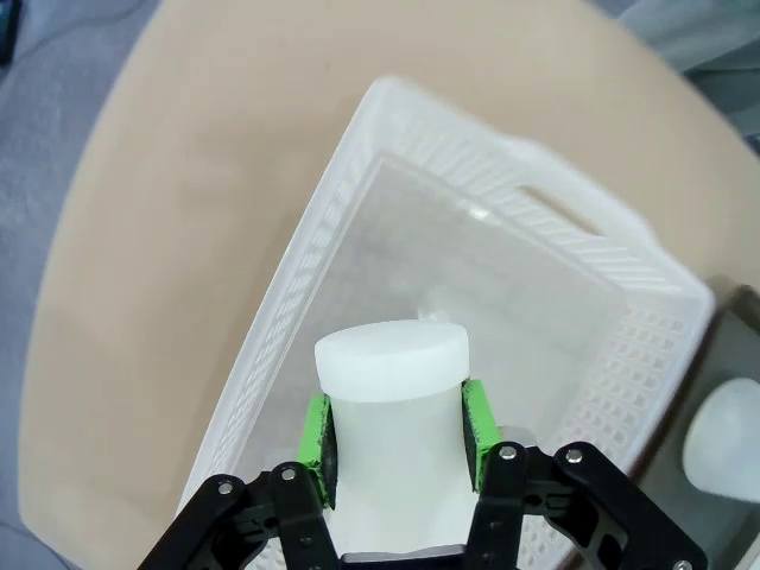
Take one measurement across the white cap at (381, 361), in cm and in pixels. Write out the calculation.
Physical span ≈ 4.7 cm
Opposite edges: (317, 368), (469, 353)
Span in the image = √((469 - 317)² + (368 - 353)²) = 153 px
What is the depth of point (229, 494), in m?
0.095
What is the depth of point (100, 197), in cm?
22.6
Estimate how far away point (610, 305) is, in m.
0.256
